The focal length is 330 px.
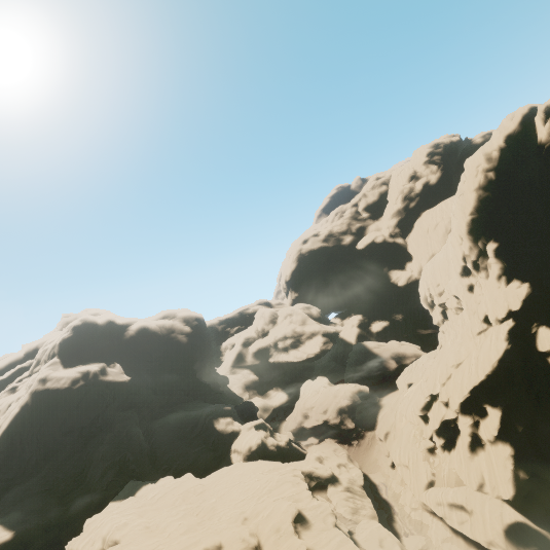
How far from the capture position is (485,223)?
124 feet

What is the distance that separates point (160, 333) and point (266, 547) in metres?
54.5

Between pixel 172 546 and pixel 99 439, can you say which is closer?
pixel 172 546

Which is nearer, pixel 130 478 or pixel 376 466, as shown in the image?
pixel 130 478

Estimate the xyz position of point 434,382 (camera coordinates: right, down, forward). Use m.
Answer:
(21.38, 14.41, 43.61)

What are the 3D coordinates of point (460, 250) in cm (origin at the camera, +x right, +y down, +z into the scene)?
(2486, -332, 4296)

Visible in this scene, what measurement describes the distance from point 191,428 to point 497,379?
47.1m

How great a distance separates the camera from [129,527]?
3318 centimetres

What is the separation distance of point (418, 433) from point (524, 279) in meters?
25.7

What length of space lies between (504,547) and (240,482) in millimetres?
27187

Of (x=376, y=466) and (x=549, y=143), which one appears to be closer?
(x=549, y=143)

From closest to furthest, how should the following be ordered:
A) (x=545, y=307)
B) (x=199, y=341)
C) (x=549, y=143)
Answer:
(x=549, y=143)
(x=545, y=307)
(x=199, y=341)

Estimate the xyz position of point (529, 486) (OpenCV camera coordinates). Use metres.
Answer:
(24.47, 20.27, 31.17)

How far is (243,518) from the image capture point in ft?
108

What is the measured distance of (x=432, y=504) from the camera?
38.4 m

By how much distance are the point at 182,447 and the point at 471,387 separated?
143 ft

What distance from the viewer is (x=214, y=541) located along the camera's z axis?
2964 centimetres

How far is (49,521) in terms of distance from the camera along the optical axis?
41439mm

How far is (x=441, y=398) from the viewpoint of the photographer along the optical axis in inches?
1612

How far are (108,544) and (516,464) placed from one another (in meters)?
39.6

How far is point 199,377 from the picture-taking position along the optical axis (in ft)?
244

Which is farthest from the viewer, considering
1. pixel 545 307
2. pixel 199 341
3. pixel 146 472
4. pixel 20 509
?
pixel 199 341

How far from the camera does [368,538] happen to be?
3450 centimetres
